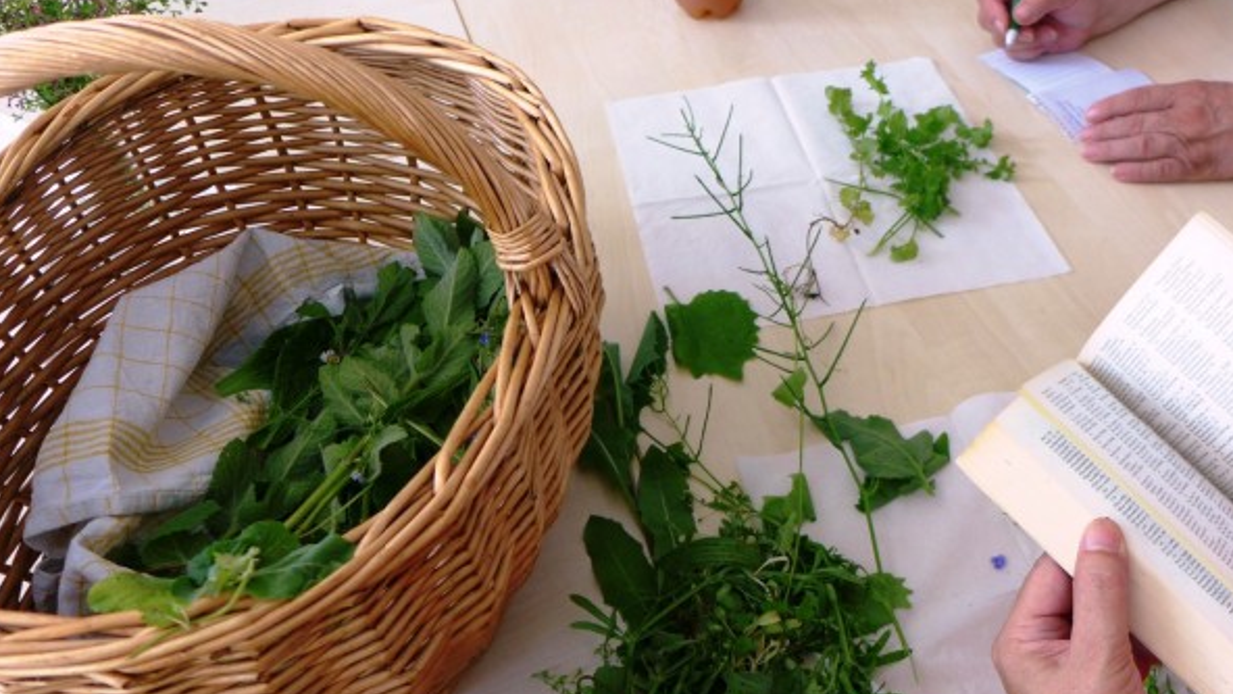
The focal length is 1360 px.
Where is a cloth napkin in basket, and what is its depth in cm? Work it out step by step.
Location: (169, 397)
Opposite edges: (36, 601), (298, 242)
Span in the image = sqrt((298 - 36)^2 + (601 - 242)^2) = 444 px
Physical span: about 25.3 cm
Depth = focal length * physical span / span in the image = 1360 * 25.3 / 444 = 77.5 cm
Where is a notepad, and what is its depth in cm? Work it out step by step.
Location: (1065, 84)
Opposite edges: (979, 59), (1150, 82)
Span in the image = sqrt((1150 - 979)^2 + (82 - 59)^2) = 173 px
Physical span: about 13.4 cm
Depth = focal length * physical span / span in the image = 1360 * 13.4 / 173 = 105.3 cm
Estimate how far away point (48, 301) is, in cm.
79.5
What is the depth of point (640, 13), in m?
1.104
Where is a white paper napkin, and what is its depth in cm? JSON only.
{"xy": [957, 678], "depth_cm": 76.7}
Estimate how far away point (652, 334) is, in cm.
86.9
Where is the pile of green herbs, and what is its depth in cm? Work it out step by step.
Location: (325, 432)
Opposite edges: (151, 624), (492, 249)
Span in the image = sqrt((492 - 151)^2 + (624 - 249)^2) = 507 px
Physical span: about 27.3 cm
Depth = focal length * physical span / span in the image = 1360 * 27.3 / 507 = 73.2 cm
